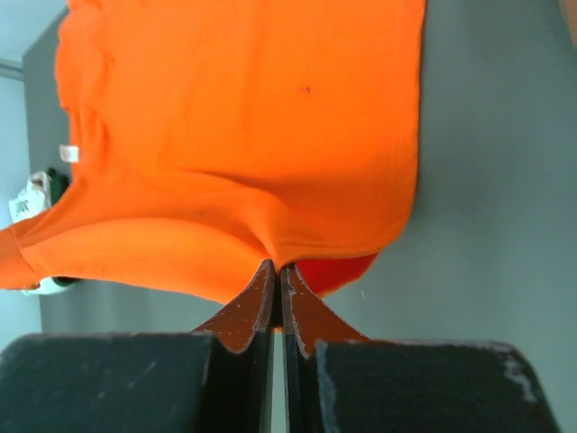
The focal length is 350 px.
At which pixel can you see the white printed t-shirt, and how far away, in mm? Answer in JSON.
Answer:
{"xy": [29, 194], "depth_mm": 621}

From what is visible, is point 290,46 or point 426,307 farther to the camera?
point 290,46

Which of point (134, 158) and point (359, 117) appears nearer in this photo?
point (359, 117)

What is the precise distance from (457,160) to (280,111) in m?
0.155

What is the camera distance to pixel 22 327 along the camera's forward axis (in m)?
0.774

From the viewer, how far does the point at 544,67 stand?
19.9 centimetres

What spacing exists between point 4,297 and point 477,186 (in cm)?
92.7

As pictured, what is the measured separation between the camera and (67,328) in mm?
645

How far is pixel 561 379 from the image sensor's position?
0.657 feet

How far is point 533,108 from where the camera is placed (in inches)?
8.00

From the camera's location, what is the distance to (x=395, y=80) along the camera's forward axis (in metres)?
0.251

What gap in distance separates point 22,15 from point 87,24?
0.675 ft

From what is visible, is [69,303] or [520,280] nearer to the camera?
[520,280]

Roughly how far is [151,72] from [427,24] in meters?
0.336

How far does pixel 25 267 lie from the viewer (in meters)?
0.383

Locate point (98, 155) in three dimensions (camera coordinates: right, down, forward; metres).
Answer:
(-0.273, -0.092, 0.505)

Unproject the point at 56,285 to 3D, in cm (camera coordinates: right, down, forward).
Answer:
(-39.8, 11.3, 60.0)

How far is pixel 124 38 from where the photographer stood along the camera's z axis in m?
0.472
